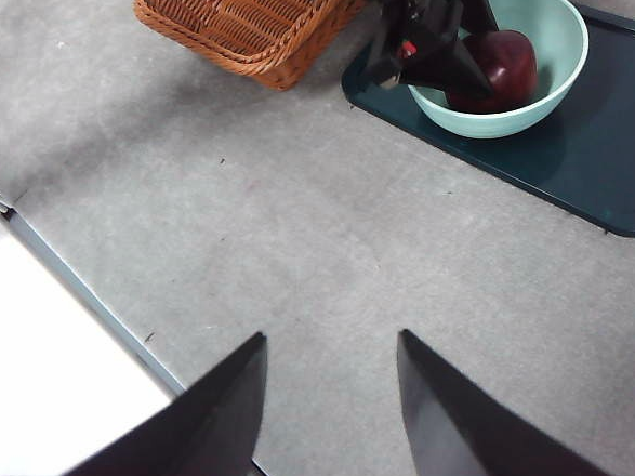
**Please give distance of the bowl at (564, 58) from the plum at (506, 63).**
50 mm

**In terms of depth, which comes first from the camera: the plum at (506, 63) or pixel (317, 190)?**
the plum at (506, 63)

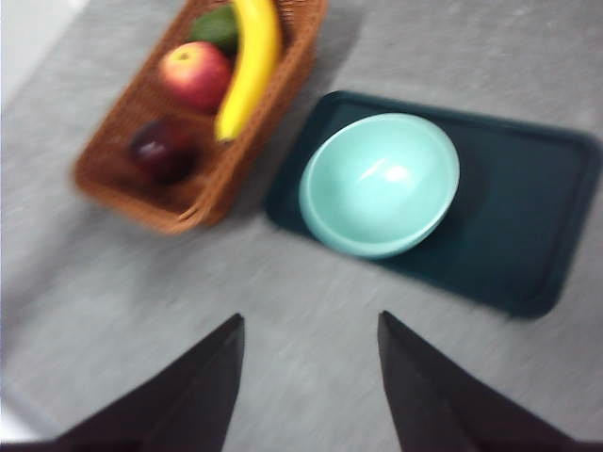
**Please give distance of the plum at (161, 148) from the green fruit at (217, 27).**
157 mm

**In terms of depth, which comes first from the camera: pixel (527, 434) or the plum at (161, 148)?**
pixel (527, 434)

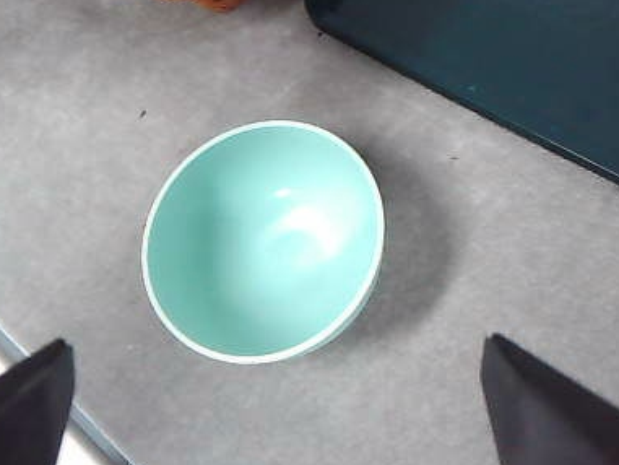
**Please give distance of the flat dark tray at (566, 7) from pixel (215, 374).**
270 mm

**In terms of depth, which comes first from the camera: the flat dark tray at (566, 7) or pixel (52, 127)?**
the flat dark tray at (566, 7)

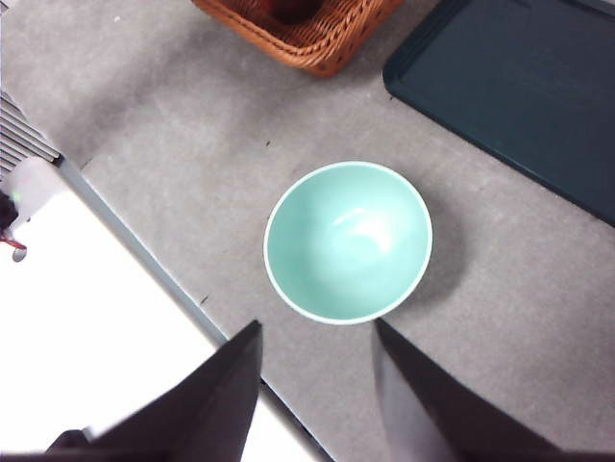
**Please give distance of the tray at (519, 87) from the bowl at (348, 242).**
190 mm

